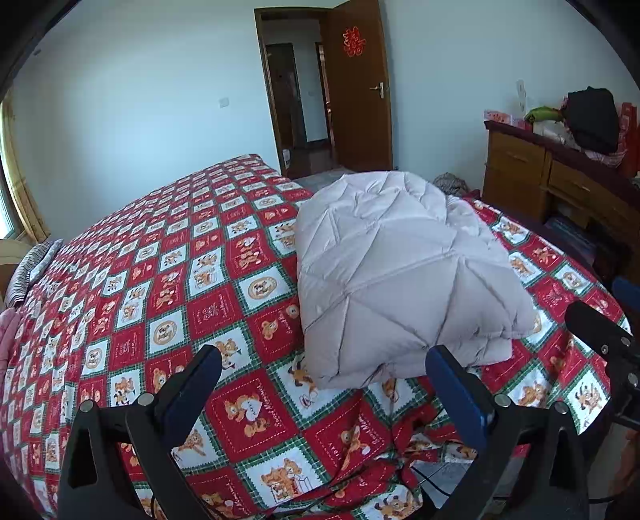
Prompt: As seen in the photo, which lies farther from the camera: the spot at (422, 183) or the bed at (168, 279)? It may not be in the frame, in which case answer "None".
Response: bed at (168, 279)

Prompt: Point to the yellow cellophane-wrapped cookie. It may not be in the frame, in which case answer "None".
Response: None

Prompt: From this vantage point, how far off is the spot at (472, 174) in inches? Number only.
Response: 56.7

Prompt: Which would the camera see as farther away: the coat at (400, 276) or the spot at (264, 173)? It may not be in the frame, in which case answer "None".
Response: spot at (264, 173)

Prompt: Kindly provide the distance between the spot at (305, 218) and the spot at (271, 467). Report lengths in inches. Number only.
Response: 13.5

